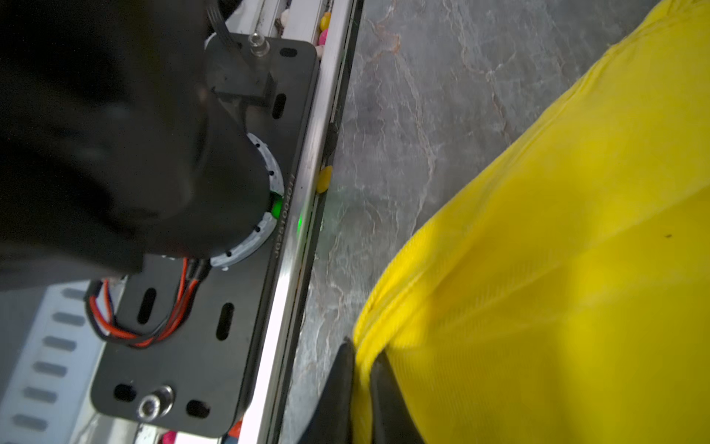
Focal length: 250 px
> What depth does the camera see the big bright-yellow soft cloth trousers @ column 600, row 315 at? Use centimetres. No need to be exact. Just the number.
11
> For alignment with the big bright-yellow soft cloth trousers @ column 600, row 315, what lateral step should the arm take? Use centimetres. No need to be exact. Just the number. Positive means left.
-11
